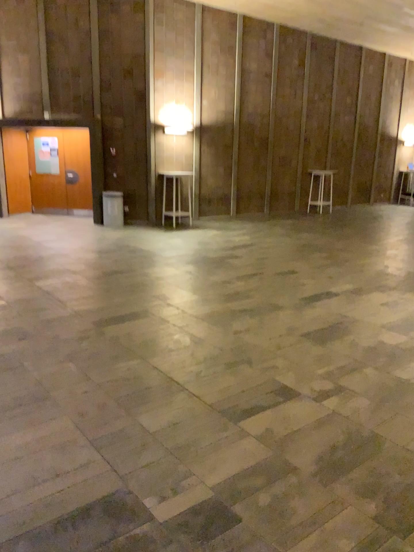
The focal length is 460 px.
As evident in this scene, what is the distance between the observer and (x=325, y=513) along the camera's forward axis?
6.76 ft

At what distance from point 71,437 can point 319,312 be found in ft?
9.50

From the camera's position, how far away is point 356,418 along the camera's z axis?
281 centimetres

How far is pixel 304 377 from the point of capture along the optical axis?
3.34 metres

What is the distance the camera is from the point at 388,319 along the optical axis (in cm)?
454

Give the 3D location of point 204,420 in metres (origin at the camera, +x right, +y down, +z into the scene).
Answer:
(-0.01, 0.91, 2.77)

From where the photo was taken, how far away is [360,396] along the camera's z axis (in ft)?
10.1

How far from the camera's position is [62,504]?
2062 millimetres

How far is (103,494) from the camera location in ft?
7.03

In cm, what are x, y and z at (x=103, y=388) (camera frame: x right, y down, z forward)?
(-70, 80, 312)

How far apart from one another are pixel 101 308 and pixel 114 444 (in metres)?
2.35

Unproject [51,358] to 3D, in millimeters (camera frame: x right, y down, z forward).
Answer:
(-1202, 686, 3568)

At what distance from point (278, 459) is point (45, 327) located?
8.53ft

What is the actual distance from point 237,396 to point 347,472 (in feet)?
2.99

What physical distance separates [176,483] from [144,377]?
1.15 m

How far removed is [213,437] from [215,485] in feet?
1.31

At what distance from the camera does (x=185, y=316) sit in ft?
14.8

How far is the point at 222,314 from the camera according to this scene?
4590mm
